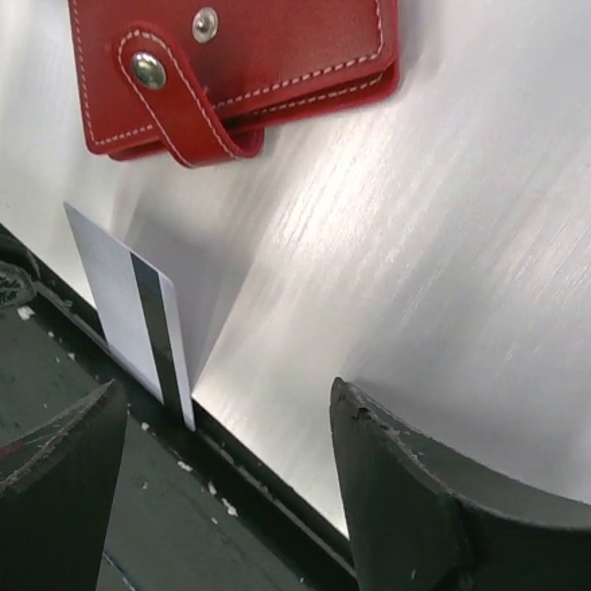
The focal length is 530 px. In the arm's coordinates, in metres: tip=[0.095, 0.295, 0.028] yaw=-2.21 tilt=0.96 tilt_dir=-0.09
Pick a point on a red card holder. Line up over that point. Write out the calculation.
Red card holder: pixel (186, 74)
Where the gripper would land: (270, 381)
Error right in the picture ≈ -0.001 m
Error up in the picture ≈ 0.083 m
Picture right, in the arm's axes = (cos(yaw), sin(yaw)) = (cos(-2.21), sin(-2.21)) = (-0.597, -0.803)
Picture up, in the arm's axes = (-sin(yaw), cos(yaw)) = (0.803, -0.597)
Move = error right · picture right + error up · picture up = -0.001 · (-0.597, -0.803) + 0.083 · (0.803, -0.597) = (0.067, -0.049) m
Target = tip + move = (0.095, 0.295) + (0.067, -0.049) = (0.162, 0.246) m
Length of the move = √(0.067² + (-0.049)²) = 0.083 m
Lined up already (within 0.02 m)? 0.083 ≥ 0.02, so no
